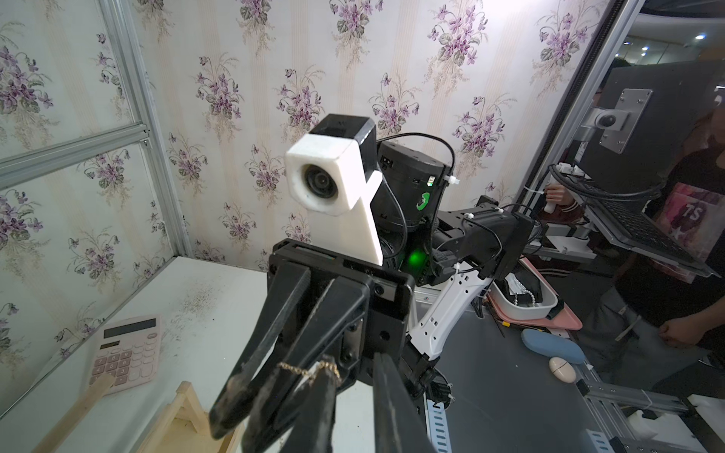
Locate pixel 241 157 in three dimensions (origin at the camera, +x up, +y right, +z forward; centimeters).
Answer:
(17.5, -33.2, 72.9)

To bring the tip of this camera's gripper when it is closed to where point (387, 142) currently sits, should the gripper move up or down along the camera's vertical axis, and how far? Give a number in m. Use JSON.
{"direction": "up", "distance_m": 0.113}

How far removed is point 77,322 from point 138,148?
1.399ft

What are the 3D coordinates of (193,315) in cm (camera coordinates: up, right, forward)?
(-23.1, -44.3, 68.4)

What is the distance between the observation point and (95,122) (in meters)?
0.580

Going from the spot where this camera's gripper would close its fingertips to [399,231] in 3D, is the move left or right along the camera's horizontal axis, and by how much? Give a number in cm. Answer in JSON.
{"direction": "right", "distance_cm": 3.6}

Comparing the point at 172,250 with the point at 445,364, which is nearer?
the point at 445,364

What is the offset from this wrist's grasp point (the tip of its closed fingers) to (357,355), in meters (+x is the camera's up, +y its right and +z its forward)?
(-0.025, 0.000, 0.060)

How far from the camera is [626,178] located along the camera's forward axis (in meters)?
0.504

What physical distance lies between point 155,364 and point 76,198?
1.277 ft

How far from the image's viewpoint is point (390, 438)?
6.1 centimetres

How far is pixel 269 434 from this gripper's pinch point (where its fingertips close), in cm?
4.7

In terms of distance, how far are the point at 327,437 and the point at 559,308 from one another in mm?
1025

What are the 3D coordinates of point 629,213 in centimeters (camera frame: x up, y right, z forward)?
(2.4, 68.3, 63.7)

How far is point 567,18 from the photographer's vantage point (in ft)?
1.655

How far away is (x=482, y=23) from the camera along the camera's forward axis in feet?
1.731

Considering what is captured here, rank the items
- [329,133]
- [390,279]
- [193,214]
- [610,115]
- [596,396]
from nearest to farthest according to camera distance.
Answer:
[329,133]
[390,279]
[610,115]
[596,396]
[193,214]

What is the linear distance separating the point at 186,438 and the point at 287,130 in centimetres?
65.8

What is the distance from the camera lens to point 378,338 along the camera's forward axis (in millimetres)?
158

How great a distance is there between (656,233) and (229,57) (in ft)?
3.474

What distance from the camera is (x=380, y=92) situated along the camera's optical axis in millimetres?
613

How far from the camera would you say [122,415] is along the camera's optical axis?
1.618 feet

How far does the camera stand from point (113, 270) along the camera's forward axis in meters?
0.676

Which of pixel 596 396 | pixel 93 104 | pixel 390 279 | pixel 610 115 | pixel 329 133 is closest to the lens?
pixel 329 133

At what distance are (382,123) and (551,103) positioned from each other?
38.7cm

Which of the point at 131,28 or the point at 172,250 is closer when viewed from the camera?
the point at 131,28
